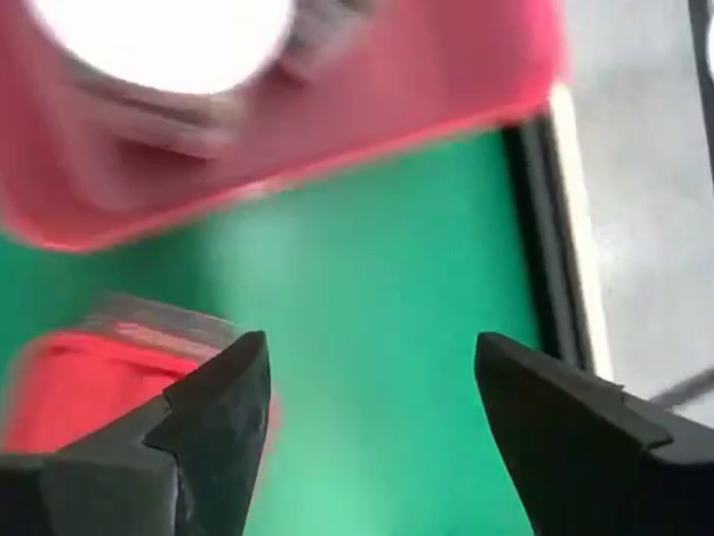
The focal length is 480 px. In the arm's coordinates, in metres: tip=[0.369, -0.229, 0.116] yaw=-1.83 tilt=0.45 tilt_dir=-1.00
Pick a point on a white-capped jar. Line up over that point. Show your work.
White-capped jar: pixel (165, 58)
Where the gripper would land: (278, 300)
Gap right in the picture ≈ -0.047 m
Gap up in the picture ≈ 0.065 m
Picture right, in the arm's axes = (cos(yaw), sin(yaw)) = (cos(-1.83), sin(-1.83)) = (-0.256, -0.967)
Picture up, in the arm's axes = (-sin(yaw), cos(yaw)) = (0.967, -0.256)
Move = gap right · picture right + gap up · picture up = -0.047 · (-0.256, -0.967) + 0.065 · (0.967, -0.256) = (0.075, 0.029) m
Goal = tip + move = (0.369, -0.229) + (0.075, 0.029) = (0.444, -0.200) m
Distance to move = √(0.075² + 0.029²) = 0.080 m
Lined up already (within 0.02 m)? 0.080 ≥ 0.02, so no
